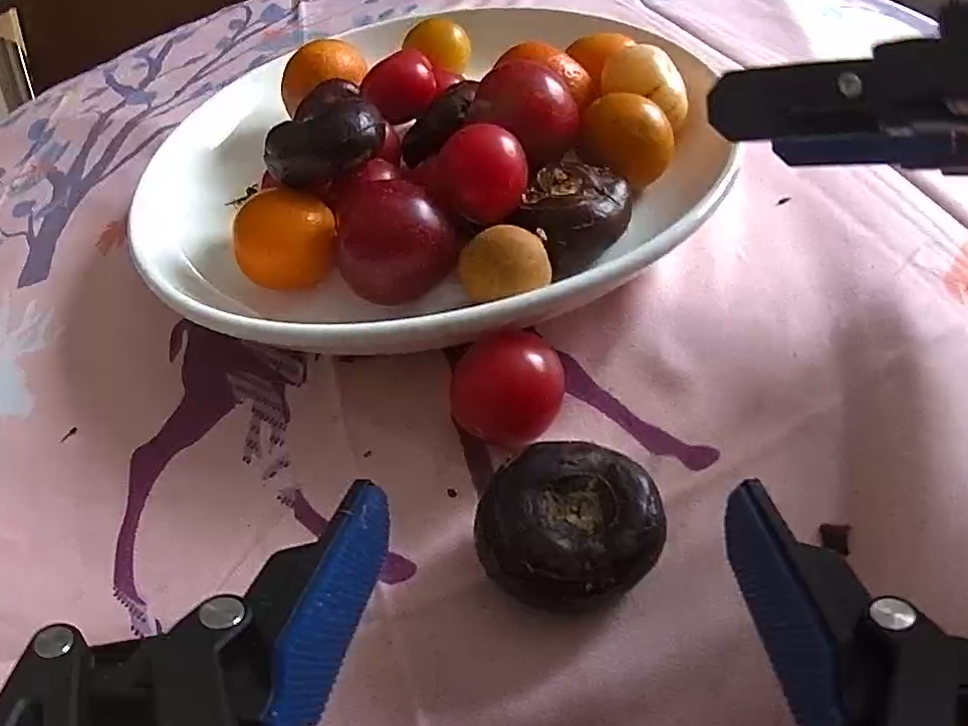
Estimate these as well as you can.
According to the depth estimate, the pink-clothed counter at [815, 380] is 176mm from the camera.
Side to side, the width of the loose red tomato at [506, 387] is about 30mm.
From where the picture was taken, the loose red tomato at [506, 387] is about 156mm away.
